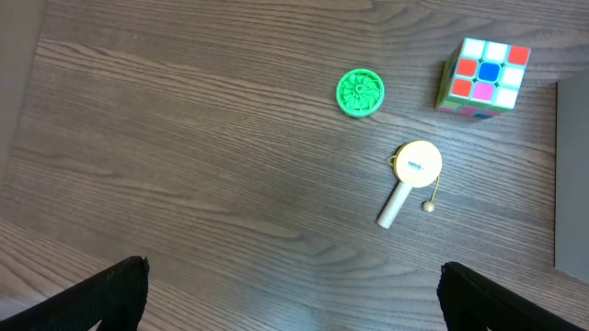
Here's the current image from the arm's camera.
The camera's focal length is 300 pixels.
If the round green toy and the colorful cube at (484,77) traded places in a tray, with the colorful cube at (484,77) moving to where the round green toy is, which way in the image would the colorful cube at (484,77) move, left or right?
left
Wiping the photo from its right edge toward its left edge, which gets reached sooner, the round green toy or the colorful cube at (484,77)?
the colorful cube
